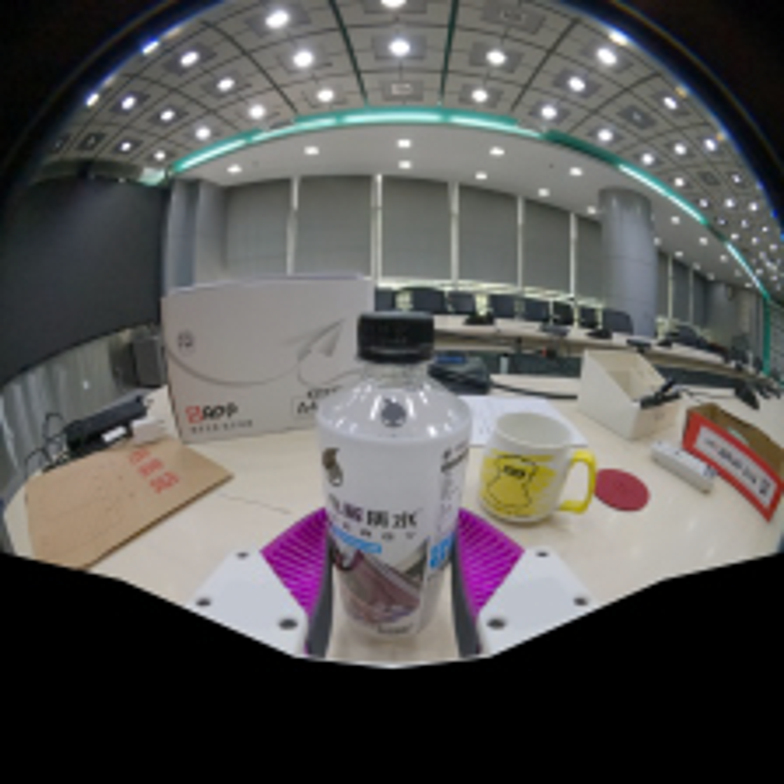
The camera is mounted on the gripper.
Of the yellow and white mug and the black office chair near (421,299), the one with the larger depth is the black office chair.
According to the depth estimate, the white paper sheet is 540 mm from the camera.
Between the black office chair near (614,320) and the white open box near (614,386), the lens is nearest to the white open box.
